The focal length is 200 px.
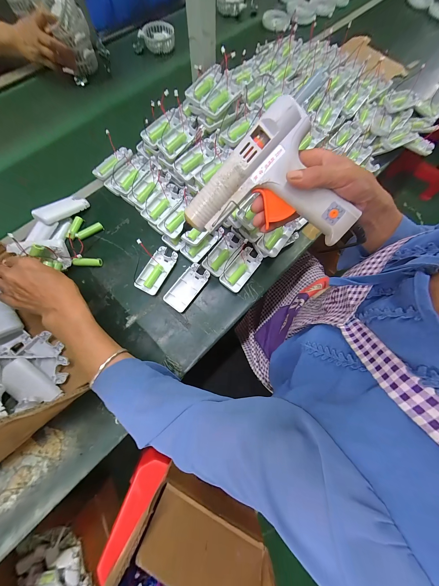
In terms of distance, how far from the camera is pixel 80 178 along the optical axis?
26.21 inches

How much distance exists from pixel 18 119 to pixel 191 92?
505 millimetres

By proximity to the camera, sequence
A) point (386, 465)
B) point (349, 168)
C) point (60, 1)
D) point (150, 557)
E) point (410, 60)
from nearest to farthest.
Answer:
point (386, 465)
point (349, 168)
point (150, 557)
point (60, 1)
point (410, 60)

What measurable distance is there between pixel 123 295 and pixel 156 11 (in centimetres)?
83.6

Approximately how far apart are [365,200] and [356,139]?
340 mm

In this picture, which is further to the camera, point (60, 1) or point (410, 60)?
point (410, 60)

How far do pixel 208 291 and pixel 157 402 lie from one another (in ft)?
0.703

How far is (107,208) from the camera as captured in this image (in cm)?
42.7

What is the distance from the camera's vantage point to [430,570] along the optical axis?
9.2 centimetres

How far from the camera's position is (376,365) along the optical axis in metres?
0.166

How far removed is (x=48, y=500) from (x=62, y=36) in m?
0.956

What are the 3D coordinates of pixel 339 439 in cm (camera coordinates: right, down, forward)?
(8.6, 10.4, 14.3)

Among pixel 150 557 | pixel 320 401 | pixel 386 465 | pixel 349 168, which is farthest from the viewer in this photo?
pixel 150 557

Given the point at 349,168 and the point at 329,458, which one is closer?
the point at 329,458

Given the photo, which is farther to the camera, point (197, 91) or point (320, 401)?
point (197, 91)

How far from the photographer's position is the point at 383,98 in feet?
1.553

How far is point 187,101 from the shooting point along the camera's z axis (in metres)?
0.413

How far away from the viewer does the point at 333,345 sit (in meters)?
0.217

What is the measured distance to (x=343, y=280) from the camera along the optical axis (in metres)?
0.207

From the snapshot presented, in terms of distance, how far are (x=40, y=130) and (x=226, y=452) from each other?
873mm

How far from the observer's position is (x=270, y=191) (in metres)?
0.248

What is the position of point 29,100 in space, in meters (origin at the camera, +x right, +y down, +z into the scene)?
(-0.503, -0.509, 0.532)

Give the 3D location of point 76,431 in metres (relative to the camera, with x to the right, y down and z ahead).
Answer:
(-0.228, 0.220, 0.319)
